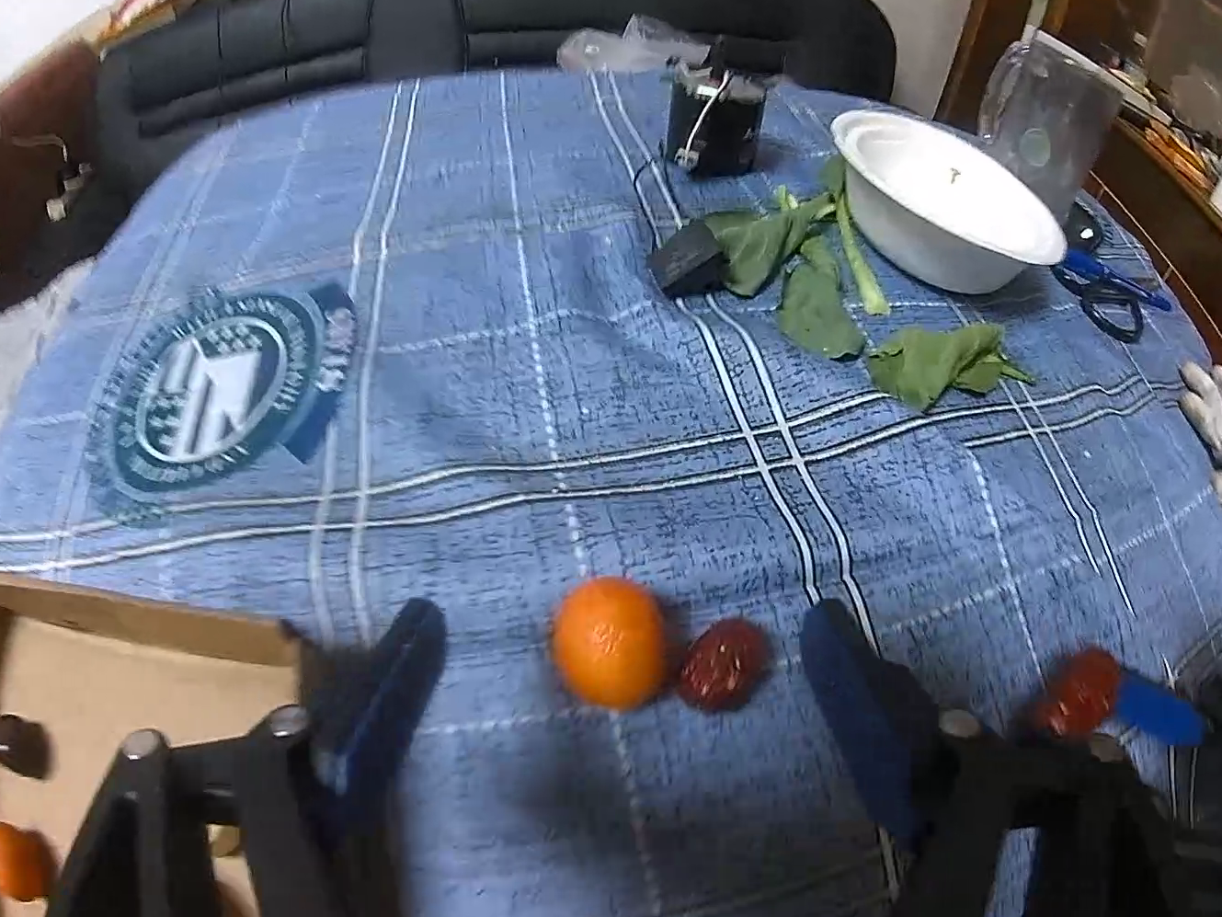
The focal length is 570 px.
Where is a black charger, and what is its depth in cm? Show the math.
Position in the image: (689, 257)
Opposite edges: (656, 282), (720, 246)
Size in the image = √((720 - 656)² + (282 - 246)²) = 73 px
Actual size ≈ 3.1 cm
Depth = focal length × actual size / size in the image = 570 × 3.1 / 73 = 24.2 cm
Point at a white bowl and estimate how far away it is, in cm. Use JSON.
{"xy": [951, 208], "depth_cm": 28.4}
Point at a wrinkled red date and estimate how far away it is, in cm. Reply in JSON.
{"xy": [722, 663], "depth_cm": 14.1}
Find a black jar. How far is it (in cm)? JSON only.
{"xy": [716, 120], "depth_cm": 26.8}
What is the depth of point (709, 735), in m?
0.14
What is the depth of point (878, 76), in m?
0.89
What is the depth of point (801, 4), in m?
0.80
